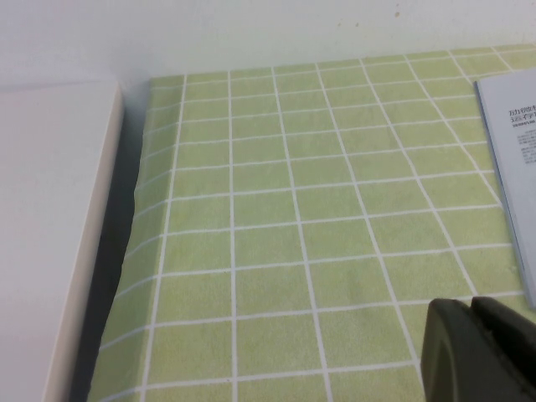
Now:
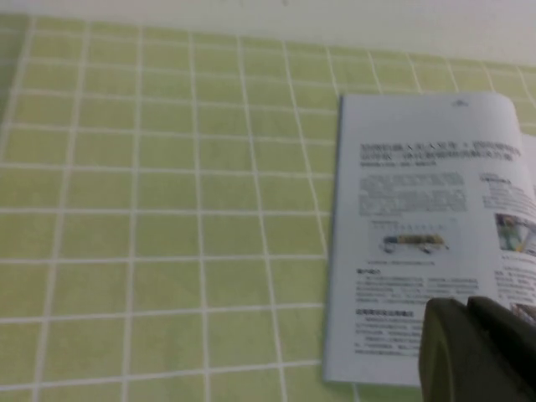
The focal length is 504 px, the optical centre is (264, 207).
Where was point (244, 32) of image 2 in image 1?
[366, 51]
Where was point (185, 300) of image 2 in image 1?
[358, 249]
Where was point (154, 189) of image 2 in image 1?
[308, 171]
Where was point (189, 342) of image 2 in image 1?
[371, 281]
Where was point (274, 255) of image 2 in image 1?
[441, 208]
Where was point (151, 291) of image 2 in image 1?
[322, 245]
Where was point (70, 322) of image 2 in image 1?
[252, 272]
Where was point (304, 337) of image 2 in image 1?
[496, 272]
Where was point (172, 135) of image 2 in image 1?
[316, 132]
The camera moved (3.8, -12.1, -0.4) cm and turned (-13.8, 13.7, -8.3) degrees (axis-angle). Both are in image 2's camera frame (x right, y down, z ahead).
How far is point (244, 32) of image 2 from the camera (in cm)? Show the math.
Same point in image 1: (366, 51)
Lens distortion: small
Corrected for the turn = (366, 51) rotated by (13.8, -13.7, 8.3) degrees = (281, -80)
Shift in y = -80 − 32 = -112 px
Pixels from centre = -80 − 207 = -287 px
Depth = (focal length × move down − pixels from centre × move ahead) / shift = (504 × (-12.1) − (-287) × (-0.4)) / (-112) = (-6098.4 − 114.8) / (-112) = -6213.2 / (-112) = 55.5 cm
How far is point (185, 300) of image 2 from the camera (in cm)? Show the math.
Same point in image 1: (358, 249)
Lens distortion: small
Corrected for the turn = (358, 249) rotated by (13.8, -13.7, 8.3) degrees = (238, 131)
Shift in y = 131 − 300 = -169 px
Pixels from centre = 131 − 207 = -76 px
Depth = (focal length × move down − pixels from centre × move ahead) / shift = (504 × (-12.1) − (-76) × (-0.4)) / (-169) = (-6098.4 − 30.4) / (-169) = -6128.8 / (-169) = 36.3 cm
